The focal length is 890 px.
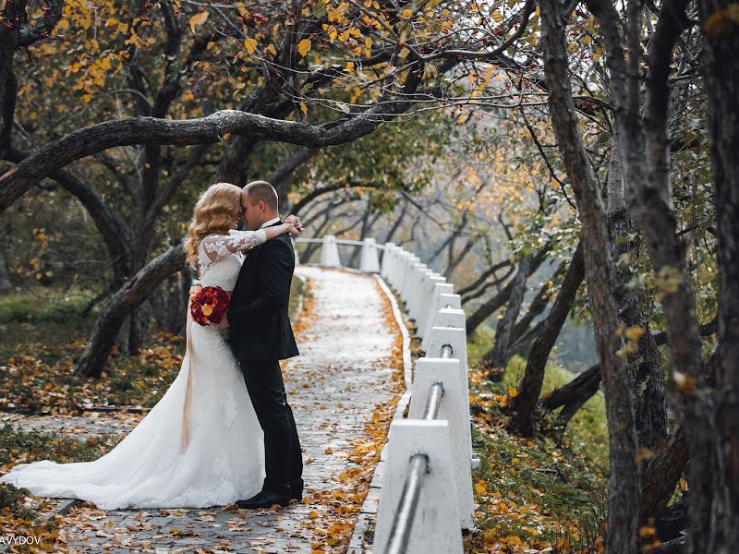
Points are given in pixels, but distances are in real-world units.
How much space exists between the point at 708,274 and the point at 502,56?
299 centimetres

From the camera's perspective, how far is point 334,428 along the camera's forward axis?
383 inches

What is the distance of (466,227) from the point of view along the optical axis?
33.8 m

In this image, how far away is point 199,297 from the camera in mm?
6875

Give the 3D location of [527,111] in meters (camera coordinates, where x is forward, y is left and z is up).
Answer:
(12.00, -2.13, 2.23)

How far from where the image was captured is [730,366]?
3.31 meters

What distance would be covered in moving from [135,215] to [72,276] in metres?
2.98

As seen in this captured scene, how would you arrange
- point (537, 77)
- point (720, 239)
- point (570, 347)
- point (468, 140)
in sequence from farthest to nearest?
point (570, 347), point (468, 140), point (537, 77), point (720, 239)

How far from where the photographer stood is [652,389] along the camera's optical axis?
24.7 feet

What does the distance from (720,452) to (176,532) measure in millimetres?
3854

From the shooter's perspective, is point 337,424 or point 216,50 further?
point 216,50

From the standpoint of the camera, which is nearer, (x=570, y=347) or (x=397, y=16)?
(x=397, y=16)

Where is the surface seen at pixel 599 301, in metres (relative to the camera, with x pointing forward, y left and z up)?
(4.11, -1.06, -0.11)

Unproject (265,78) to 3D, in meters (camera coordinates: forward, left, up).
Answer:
(11.24, 1.31, 2.49)

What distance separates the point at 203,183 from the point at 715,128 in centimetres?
1415

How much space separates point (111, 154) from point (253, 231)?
429 inches

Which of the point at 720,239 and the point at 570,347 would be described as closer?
the point at 720,239

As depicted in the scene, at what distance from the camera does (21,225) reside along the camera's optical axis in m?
20.5

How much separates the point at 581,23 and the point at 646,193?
14.2ft

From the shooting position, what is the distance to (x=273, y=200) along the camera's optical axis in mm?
6836

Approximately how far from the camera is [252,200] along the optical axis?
682cm

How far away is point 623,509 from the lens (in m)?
4.13

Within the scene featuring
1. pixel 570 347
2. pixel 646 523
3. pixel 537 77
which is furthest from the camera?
pixel 570 347
